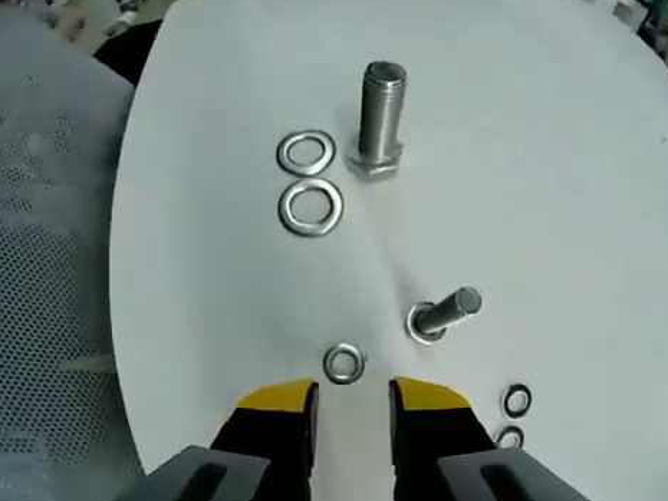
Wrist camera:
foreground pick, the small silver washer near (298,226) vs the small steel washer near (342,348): small steel washer
